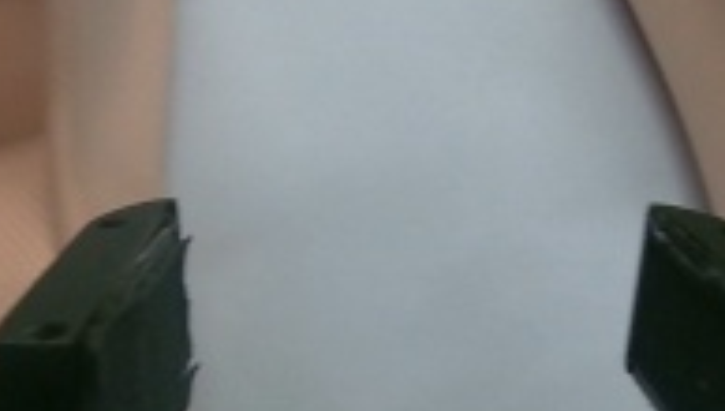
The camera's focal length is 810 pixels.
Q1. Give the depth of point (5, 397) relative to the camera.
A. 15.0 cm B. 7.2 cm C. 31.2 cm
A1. B

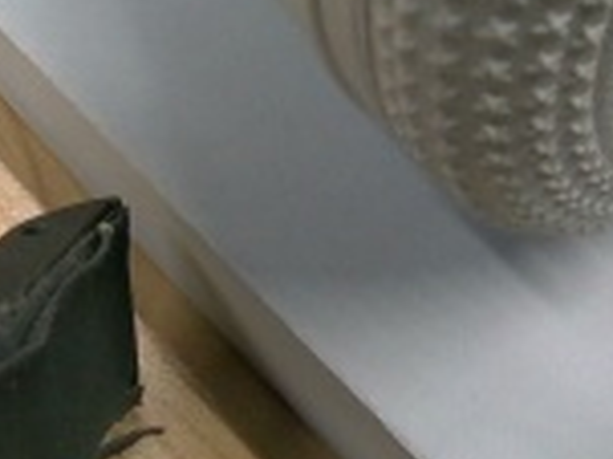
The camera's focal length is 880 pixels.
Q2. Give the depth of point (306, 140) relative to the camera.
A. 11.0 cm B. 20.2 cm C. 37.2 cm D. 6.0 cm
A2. A

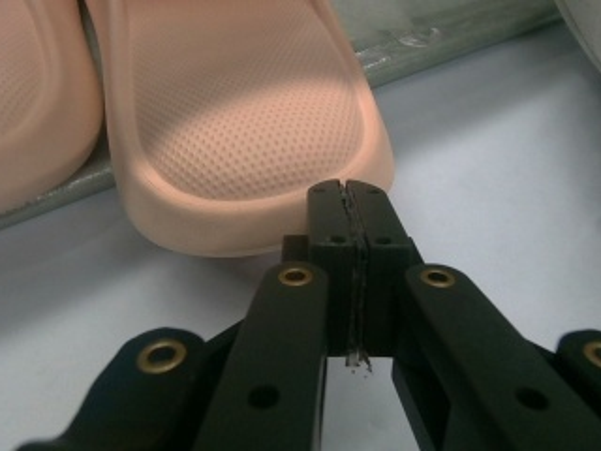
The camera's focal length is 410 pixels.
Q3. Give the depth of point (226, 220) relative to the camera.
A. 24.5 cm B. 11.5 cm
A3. B

